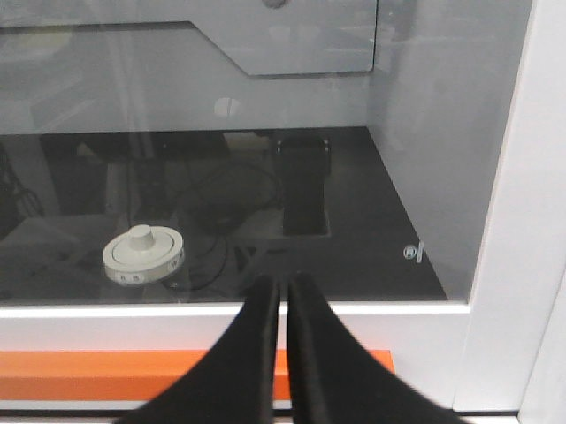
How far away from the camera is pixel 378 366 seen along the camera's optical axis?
0.075m

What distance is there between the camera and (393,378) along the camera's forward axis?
0.234 feet

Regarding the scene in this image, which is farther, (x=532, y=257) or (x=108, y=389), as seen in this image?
(x=108, y=389)

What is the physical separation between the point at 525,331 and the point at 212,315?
21.9 centimetres

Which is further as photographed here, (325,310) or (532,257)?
(532,257)

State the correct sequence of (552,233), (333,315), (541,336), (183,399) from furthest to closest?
1. (541,336)
2. (552,233)
3. (333,315)
4. (183,399)

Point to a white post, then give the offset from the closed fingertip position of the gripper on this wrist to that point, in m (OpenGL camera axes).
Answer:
(521, 220), offset (0.139, 0.018, -0.141)

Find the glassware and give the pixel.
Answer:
(142, 256)

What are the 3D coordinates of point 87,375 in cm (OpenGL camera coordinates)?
(-14.2, -12.6, -31.1)

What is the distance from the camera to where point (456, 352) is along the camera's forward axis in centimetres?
31.9

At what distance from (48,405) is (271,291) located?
0.340 m

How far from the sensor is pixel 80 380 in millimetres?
312

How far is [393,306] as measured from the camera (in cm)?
31.4

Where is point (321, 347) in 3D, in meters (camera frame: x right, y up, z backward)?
(0.006, -0.027, -0.080)

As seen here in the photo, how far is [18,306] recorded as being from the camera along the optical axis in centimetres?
32.2

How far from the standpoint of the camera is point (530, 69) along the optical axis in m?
0.233

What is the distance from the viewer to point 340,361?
0.248ft

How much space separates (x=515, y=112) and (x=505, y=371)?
0.194 m

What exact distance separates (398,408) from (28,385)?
1.116 ft
